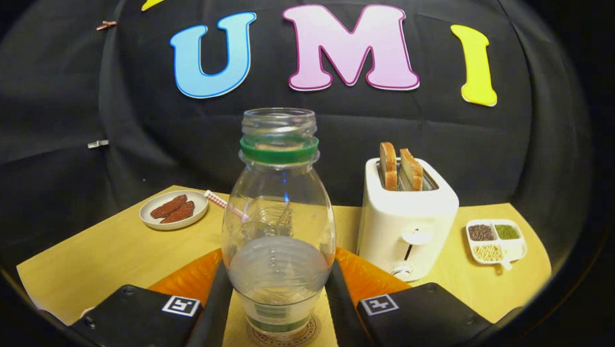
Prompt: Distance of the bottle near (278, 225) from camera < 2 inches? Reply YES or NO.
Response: NO

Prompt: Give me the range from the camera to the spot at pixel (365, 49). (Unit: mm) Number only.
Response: 453

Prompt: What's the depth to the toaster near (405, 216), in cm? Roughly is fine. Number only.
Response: 22

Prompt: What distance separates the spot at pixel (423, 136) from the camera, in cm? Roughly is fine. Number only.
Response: 51

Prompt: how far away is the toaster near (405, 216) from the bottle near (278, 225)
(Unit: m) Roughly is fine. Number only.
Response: 0.18

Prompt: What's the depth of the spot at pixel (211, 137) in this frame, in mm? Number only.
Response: 610

